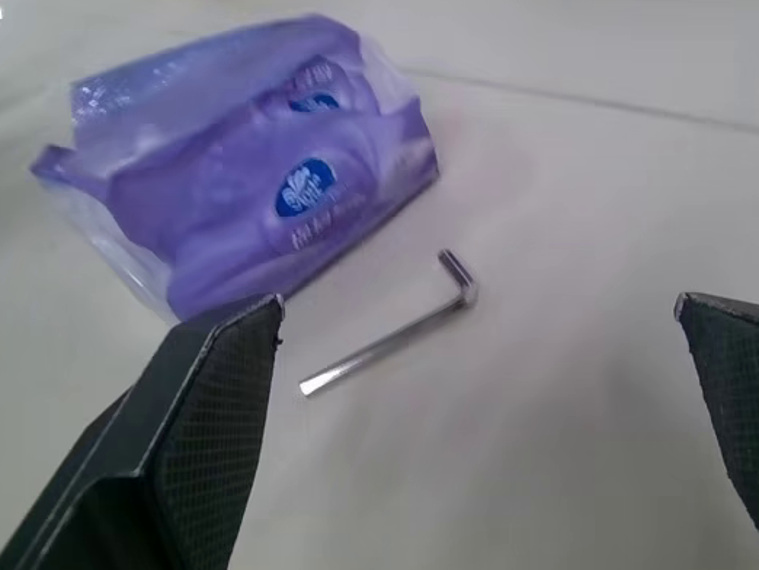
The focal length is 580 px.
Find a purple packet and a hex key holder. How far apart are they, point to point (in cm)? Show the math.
Purple packet: pixel (242, 154), depth ≈ 21.3 cm
Hex key holder: pixel (439, 316), depth ≈ 19.7 cm
Offset across the image ≈ 9.3 cm
Depth offset = 21.3 − 19.7 = 1.6 cm
Total distance = √(offset across the image² + depth offset²) = √(9.3² + 1.6²) = 9.4 cm
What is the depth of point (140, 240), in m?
0.20
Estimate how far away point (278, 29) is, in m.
0.24
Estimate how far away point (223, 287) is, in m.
0.21
